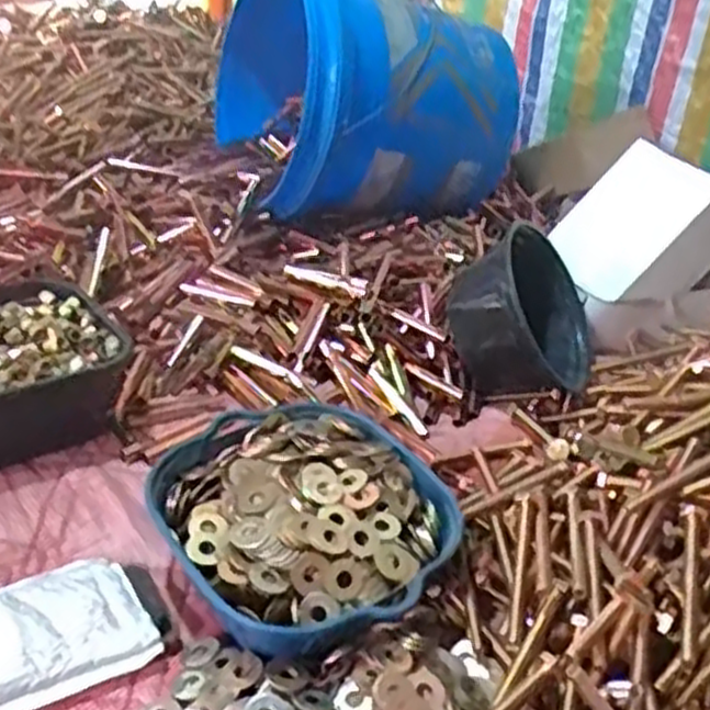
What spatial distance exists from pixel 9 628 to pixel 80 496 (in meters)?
0.132

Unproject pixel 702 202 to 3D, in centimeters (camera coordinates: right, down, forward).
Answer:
(34.5, -15.1, 83.8)

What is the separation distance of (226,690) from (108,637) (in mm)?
84

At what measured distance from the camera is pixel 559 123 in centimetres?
123.9

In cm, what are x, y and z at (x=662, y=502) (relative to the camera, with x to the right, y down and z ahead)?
(20.5, 9.8, 56.7)

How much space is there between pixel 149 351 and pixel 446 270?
30.5 cm

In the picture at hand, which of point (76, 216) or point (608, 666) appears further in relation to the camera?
point (76, 216)

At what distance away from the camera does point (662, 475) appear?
1.885 feet

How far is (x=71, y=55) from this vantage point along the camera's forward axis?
123.7 cm

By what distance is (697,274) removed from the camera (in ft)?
2.857

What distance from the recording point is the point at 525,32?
122.4 centimetres

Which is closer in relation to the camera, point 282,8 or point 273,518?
point 273,518

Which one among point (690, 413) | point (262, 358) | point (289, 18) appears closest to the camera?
point (690, 413)

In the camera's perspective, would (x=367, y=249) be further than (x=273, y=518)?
Yes

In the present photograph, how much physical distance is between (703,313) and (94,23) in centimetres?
97.4

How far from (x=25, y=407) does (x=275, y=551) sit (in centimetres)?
23.6

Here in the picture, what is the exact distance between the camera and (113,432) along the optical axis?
70.6cm

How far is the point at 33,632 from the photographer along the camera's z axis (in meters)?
0.521

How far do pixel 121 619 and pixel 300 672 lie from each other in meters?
0.123

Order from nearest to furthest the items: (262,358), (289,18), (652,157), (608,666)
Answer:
(608,666) → (262,358) → (652,157) → (289,18)

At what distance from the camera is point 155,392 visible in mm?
744

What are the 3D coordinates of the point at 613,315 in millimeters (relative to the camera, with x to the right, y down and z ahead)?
(262, -40, 858)

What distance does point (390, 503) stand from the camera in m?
0.577
